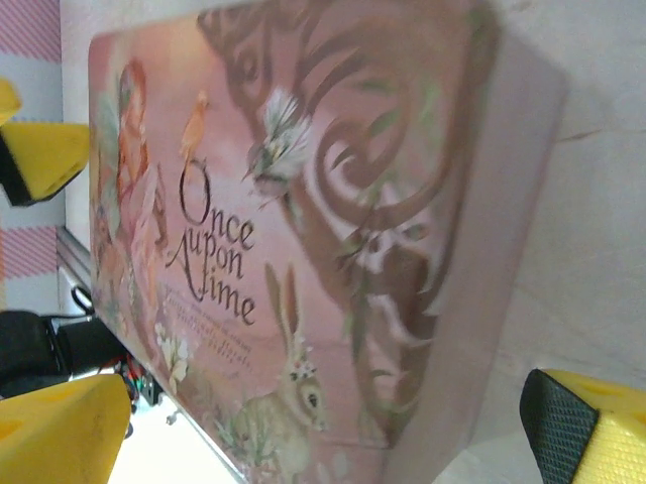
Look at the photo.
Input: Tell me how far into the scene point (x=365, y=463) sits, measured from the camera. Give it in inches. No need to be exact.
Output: Estimated at 5 inches.
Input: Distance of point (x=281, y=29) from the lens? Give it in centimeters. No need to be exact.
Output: 12 centimeters or so.
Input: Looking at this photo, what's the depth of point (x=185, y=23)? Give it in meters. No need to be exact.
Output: Depth: 0.16 meters.
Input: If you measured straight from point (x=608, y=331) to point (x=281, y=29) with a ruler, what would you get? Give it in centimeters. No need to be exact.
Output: About 15 centimeters apart.
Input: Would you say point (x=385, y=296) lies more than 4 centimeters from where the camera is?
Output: yep
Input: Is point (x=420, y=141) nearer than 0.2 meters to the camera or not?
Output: yep
